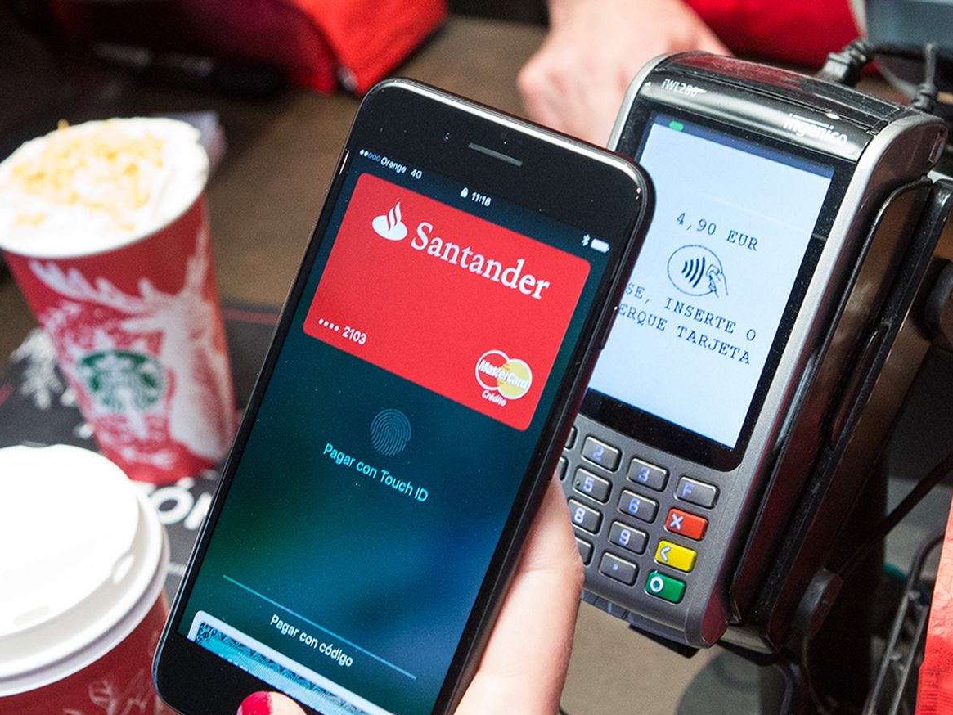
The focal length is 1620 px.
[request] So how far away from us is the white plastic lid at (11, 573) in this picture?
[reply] 41.3 centimetres
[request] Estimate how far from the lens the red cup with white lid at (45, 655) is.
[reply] 40.5 centimetres
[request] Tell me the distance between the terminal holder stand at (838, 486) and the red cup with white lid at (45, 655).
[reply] 20.1 centimetres
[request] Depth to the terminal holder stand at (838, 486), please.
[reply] 39.4 centimetres
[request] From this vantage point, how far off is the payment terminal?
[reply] 38.2 centimetres
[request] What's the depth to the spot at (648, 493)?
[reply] 39.7 centimetres
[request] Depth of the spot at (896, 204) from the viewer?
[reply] 36.7 centimetres
